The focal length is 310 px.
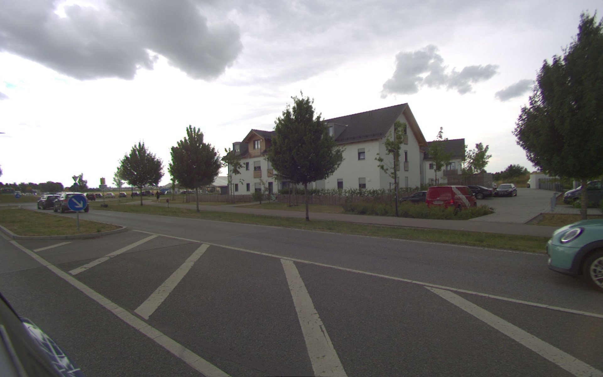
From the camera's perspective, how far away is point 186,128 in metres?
25.5

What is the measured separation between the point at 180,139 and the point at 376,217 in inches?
678

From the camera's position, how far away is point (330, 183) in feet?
113

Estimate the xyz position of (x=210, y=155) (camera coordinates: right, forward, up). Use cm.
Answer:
(-706, 2559, 255)

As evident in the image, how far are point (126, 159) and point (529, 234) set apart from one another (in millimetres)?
34375

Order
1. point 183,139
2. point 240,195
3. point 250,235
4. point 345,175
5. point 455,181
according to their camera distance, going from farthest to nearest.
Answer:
point 240,195
point 455,181
point 345,175
point 183,139
point 250,235

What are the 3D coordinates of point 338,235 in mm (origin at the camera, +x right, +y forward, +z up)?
(1356, 10248, -1530)

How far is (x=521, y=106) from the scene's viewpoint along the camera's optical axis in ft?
37.1

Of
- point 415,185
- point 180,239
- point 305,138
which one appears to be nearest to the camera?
point 180,239

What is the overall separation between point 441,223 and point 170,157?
1960 cm

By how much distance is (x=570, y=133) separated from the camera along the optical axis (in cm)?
914

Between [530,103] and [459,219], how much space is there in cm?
802

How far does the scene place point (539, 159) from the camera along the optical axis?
1062 cm

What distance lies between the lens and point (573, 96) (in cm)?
900

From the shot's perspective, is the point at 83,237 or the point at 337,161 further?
the point at 337,161

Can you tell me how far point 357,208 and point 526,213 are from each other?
10777 millimetres

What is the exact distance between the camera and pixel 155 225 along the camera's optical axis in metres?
14.3

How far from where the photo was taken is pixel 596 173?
31.3ft

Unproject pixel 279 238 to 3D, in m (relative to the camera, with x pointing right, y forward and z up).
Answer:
(-0.55, 9.85, -1.55)

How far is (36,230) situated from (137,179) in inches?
851

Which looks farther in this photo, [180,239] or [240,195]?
[240,195]

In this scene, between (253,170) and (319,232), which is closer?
(319,232)

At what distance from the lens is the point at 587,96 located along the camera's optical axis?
8.79 metres
